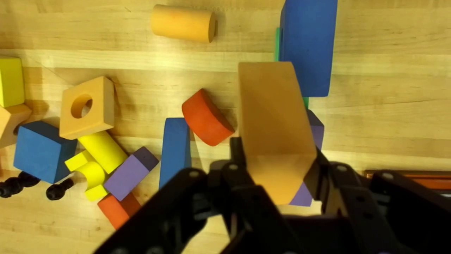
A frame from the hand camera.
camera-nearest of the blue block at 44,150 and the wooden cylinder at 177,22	the wooden cylinder
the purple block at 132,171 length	8 centimetres
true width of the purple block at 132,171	4 centimetres
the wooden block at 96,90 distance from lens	36 centimetres
